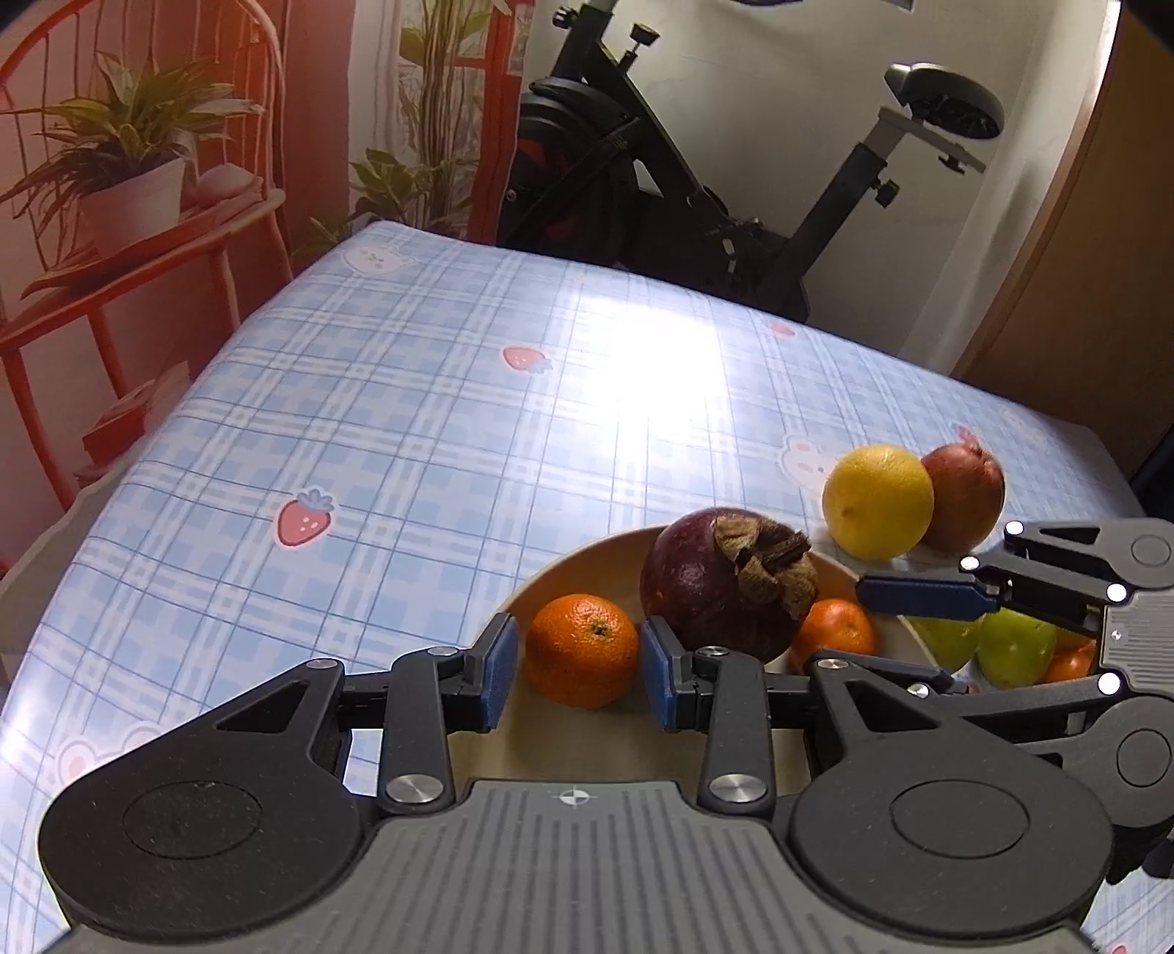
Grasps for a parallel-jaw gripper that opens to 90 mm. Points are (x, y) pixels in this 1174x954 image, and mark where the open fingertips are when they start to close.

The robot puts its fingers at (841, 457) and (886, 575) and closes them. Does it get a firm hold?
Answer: Yes

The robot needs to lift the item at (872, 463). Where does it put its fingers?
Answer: [[807, 507], [932, 525]]

